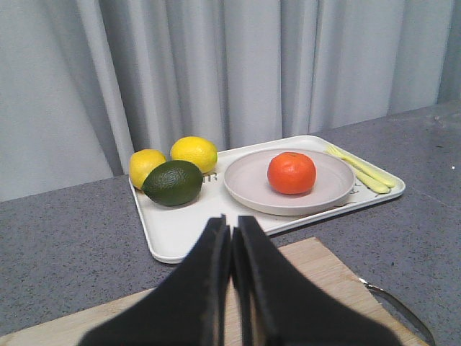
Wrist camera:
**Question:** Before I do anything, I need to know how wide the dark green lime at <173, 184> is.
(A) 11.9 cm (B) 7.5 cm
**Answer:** B

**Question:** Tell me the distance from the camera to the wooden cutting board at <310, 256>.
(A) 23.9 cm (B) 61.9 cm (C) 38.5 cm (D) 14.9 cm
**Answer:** C

